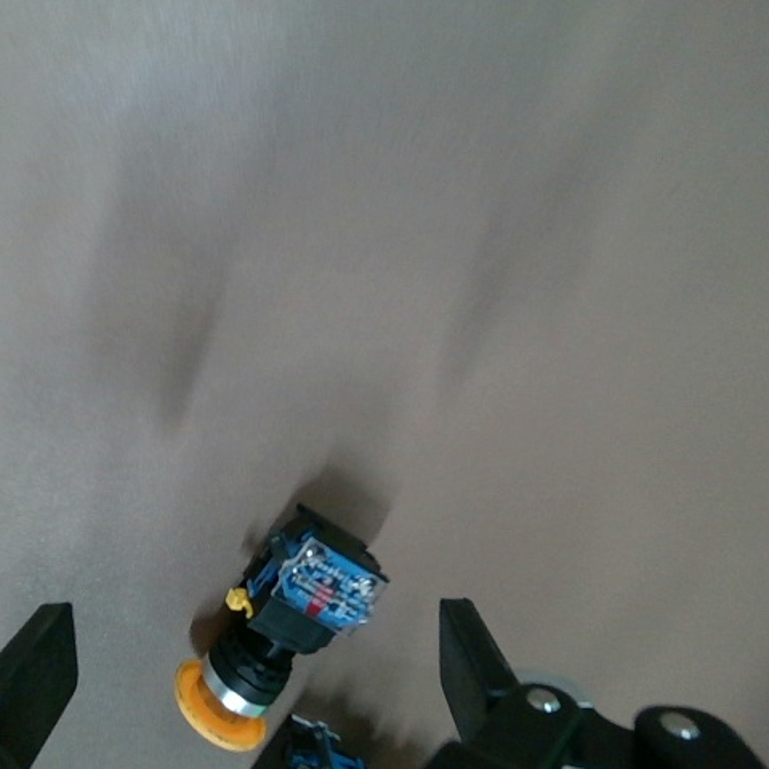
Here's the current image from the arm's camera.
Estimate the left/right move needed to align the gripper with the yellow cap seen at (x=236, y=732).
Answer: 10 mm left.
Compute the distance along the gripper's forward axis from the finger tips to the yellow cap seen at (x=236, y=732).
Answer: 35 mm.
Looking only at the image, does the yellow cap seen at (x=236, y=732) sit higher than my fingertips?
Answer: No.
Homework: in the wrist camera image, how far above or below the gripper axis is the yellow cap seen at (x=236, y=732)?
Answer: 60 mm down.
